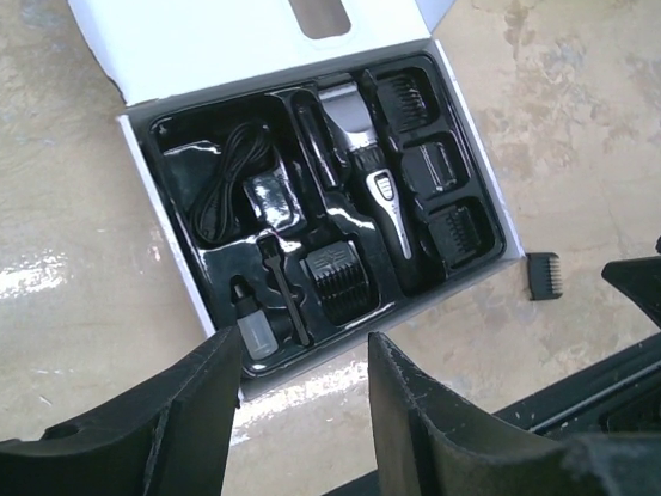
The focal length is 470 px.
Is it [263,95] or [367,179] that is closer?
[263,95]

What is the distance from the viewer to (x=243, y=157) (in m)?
0.36

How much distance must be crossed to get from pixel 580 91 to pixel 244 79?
41.9 centimetres

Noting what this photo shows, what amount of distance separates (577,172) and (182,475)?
0.56 m

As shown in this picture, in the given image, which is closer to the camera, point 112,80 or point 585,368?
point 112,80

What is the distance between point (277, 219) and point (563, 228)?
1.084 ft

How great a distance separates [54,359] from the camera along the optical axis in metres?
0.32

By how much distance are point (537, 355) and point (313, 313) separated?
0.27 m

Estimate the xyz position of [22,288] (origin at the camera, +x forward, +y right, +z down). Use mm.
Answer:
(321, -215, 28)

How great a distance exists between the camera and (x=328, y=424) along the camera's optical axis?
0.39 m

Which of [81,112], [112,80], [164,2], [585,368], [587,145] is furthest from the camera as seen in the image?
[587,145]

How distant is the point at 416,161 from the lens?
40.7cm

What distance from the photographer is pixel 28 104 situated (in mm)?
338

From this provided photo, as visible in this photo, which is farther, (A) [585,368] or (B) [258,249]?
(A) [585,368]

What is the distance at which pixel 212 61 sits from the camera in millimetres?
330

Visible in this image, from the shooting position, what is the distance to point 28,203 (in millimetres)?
329

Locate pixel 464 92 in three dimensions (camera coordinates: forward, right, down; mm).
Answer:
(486, 139, -161)

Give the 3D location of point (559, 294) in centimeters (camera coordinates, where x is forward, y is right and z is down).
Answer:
(48.8, 24.2, 4.9)

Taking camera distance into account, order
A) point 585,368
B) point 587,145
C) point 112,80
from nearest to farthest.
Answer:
point 112,80 → point 585,368 → point 587,145

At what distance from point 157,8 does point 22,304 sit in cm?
22.5

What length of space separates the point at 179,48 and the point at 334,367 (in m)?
0.27

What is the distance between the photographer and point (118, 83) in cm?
30.1

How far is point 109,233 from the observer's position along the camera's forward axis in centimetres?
34.6
